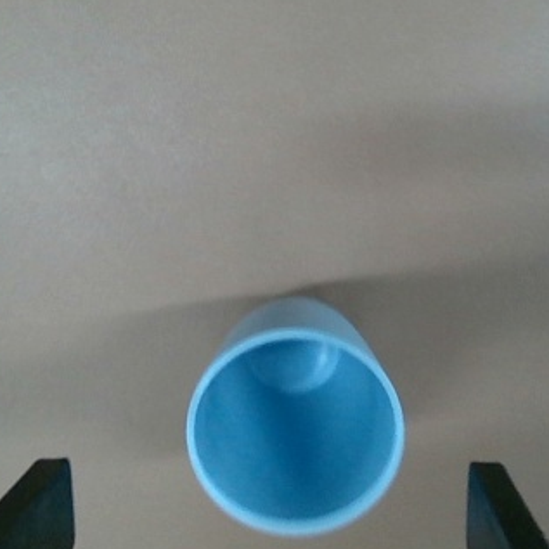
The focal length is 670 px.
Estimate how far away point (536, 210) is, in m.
0.340
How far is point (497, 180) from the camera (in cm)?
33.7
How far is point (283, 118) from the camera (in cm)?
32.7
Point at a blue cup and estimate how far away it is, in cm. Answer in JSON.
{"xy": [297, 413], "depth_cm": 32.6}
